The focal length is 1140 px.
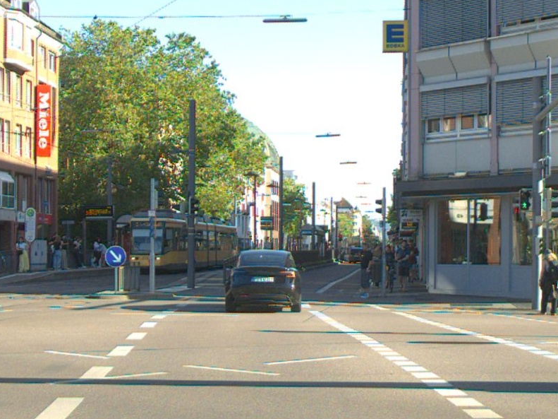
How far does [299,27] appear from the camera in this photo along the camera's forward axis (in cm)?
4336

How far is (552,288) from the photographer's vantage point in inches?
1128

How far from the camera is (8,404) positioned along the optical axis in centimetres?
1067

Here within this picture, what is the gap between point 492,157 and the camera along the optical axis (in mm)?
36745

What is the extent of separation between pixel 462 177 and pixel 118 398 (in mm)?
27742

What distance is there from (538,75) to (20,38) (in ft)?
169

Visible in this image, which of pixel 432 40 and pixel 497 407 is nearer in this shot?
pixel 497 407

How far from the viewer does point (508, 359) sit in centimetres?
1489

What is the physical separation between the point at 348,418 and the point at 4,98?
71.6 meters

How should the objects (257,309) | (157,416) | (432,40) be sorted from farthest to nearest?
(432,40)
(257,309)
(157,416)

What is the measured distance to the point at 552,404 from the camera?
34.3 feet

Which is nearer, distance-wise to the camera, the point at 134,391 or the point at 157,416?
the point at 157,416

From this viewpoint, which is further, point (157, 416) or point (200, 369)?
point (200, 369)

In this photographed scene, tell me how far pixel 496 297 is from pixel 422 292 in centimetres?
556

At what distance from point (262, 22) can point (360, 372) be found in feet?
103

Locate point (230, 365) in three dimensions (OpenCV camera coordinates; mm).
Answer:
(-613, 1875, 14361)

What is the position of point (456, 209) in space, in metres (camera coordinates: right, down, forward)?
(7.20, 0.01, 45.95)

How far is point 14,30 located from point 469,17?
47.5 m

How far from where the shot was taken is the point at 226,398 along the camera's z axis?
10997mm

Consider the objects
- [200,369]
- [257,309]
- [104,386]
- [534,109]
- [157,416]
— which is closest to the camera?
[157,416]

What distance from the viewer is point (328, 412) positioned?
10.0 metres

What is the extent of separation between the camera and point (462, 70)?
1479 inches

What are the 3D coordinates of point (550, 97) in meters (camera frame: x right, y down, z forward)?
(7.54, -2.96, 31.62)
